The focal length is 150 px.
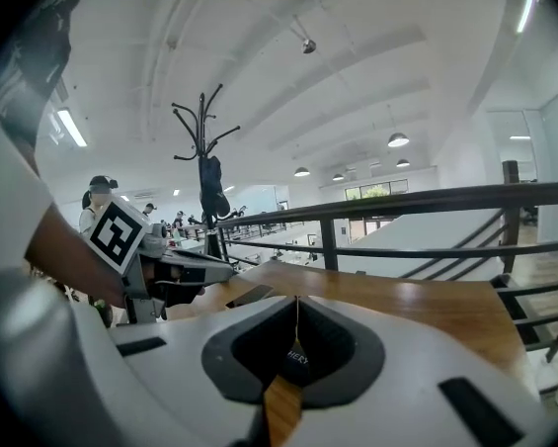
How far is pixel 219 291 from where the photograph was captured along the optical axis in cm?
59.8

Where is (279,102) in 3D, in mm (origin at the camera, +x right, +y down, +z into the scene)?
(-64, -2929, 3043)

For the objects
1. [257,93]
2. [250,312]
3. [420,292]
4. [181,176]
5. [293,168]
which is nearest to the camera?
[250,312]

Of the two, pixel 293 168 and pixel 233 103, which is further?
pixel 293 168

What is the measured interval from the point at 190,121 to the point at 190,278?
4.305m

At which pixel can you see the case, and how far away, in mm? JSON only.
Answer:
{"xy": [293, 362], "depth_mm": 184}

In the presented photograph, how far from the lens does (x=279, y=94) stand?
278.0 centimetres

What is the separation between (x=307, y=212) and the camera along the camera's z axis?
0.761 m

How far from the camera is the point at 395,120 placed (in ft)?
10.149

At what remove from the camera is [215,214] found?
71.0 cm

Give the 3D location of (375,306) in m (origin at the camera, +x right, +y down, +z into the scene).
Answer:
(0.256, 0.225, 0.321)

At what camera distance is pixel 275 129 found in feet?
13.537

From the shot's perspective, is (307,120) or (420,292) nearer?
(420,292)

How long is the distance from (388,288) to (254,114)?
4.381m

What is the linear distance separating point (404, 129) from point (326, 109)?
2614 mm

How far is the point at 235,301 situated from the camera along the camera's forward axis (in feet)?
1.470

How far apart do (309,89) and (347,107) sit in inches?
48.30

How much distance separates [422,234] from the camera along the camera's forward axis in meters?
1.286
